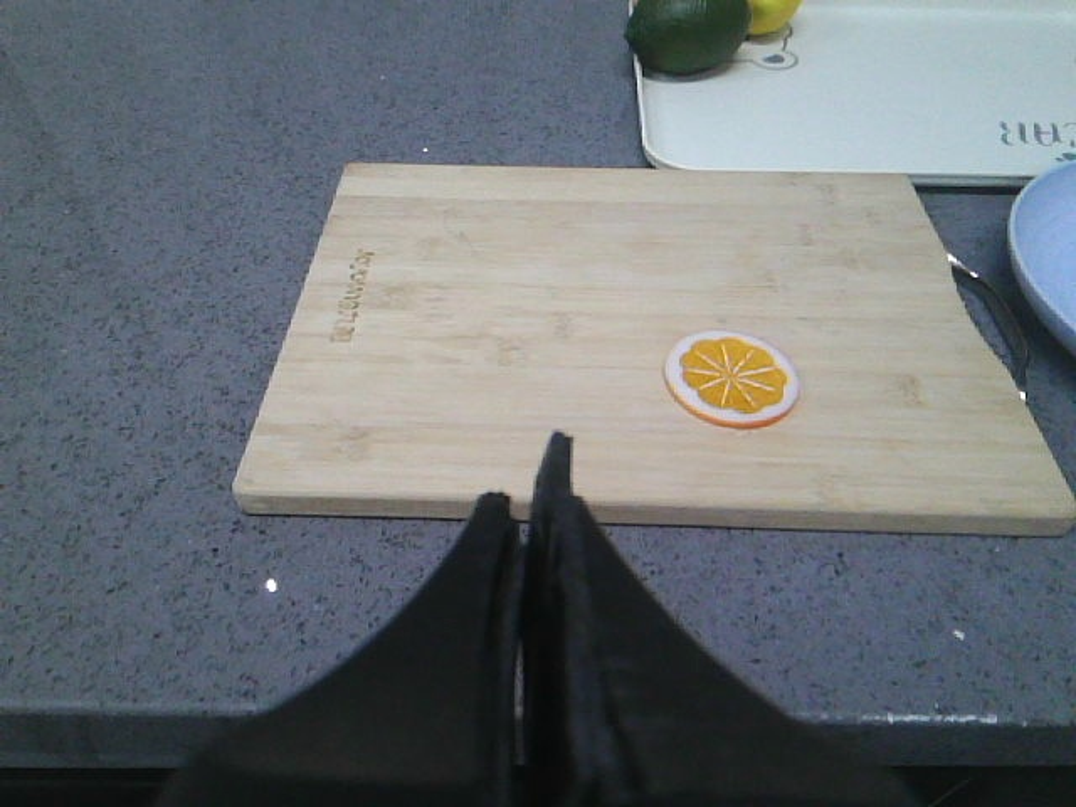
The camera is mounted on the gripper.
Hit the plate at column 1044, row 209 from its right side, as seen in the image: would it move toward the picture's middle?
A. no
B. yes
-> B
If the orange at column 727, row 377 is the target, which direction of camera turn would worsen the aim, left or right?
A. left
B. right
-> A
